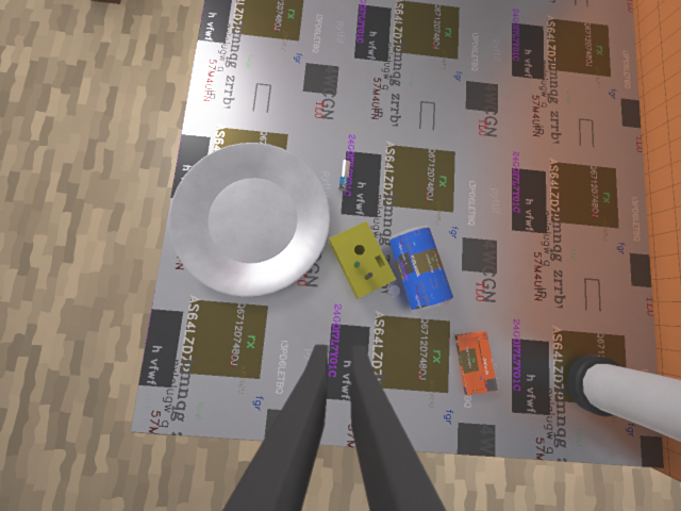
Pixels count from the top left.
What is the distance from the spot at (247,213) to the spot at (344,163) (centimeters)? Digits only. 18.2
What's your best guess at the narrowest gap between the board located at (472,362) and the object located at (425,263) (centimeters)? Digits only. 5.7
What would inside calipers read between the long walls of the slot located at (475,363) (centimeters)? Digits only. 2.5
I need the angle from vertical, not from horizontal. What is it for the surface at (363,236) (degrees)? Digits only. 90
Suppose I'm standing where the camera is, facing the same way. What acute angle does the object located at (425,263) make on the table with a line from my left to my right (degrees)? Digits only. 73
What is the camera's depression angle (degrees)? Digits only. 81
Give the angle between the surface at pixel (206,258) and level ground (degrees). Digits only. 21
